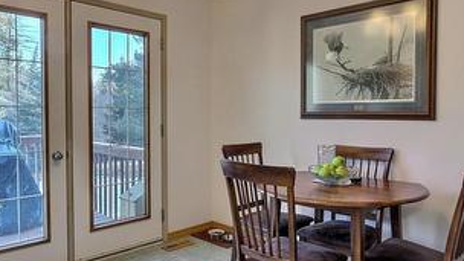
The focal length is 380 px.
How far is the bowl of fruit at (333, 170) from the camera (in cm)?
228.1
